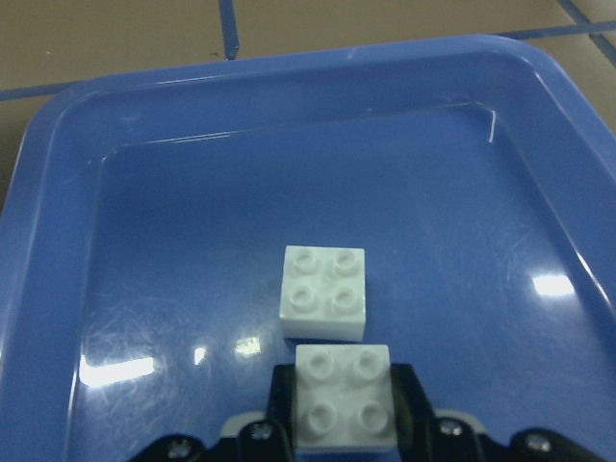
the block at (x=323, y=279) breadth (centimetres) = 3.1
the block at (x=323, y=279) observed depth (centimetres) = 17.2
